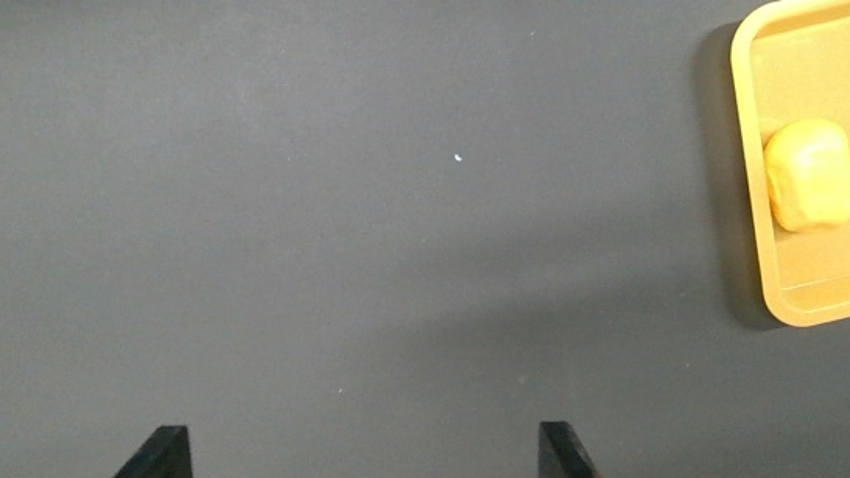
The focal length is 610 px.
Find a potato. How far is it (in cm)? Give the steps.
Location: (811, 173)
Endpoints: (803, 119), (820, 228)
Span in pixels = √((820 − 803)² + (228 − 119)²) = 110 px
Physical span ≈ 8.5 cm
Depth = focal length × physical span ÷ span in pixels = 610 × 8.5 ÷ 110 = 47.1 cm
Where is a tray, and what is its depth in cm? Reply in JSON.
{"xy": [751, 27], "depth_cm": 45.3}
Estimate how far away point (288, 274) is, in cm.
51.1
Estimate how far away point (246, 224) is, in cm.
50.3
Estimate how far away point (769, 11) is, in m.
0.452
